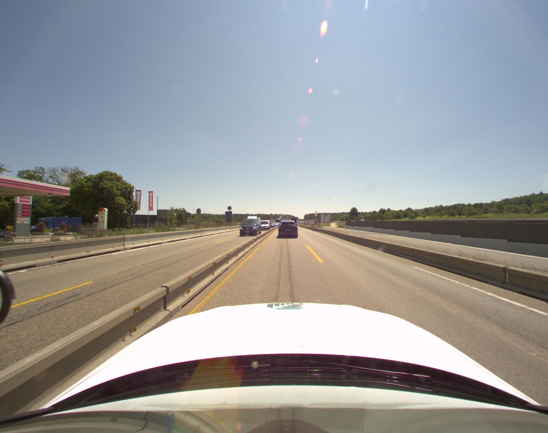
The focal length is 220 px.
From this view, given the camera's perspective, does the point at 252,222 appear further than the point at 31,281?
Yes

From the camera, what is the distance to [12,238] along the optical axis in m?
2.94

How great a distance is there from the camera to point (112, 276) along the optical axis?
21.9 ft

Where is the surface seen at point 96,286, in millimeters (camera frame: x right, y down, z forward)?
(-4347, 1702, 5605)

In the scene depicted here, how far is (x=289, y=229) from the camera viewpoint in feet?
62.9

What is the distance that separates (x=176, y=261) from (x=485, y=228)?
53869 millimetres

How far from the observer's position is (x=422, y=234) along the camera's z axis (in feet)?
197

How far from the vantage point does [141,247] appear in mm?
14058

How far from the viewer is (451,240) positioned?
48565 millimetres

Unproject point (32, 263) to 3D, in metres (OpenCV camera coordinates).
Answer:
(-2.84, 0.55, 2.73)

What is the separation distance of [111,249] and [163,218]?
43.1 metres

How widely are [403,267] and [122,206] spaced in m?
45.0

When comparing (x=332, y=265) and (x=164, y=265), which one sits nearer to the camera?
(x=332, y=265)

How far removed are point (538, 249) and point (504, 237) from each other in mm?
5624

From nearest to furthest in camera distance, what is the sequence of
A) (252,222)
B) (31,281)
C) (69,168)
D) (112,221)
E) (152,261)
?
(31,281) < (152,261) < (252,222) < (112,221) < (69,168)

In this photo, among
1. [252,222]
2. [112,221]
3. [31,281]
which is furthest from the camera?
[112,221]

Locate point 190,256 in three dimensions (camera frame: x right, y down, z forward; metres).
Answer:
(-3.70, 1.77, 9.98)

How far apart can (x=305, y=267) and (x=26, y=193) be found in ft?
90.2

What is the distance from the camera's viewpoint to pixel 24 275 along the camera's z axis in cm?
290

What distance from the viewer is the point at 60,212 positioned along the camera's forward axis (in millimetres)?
51078

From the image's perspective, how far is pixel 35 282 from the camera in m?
2.86

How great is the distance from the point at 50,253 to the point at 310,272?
5.44 m
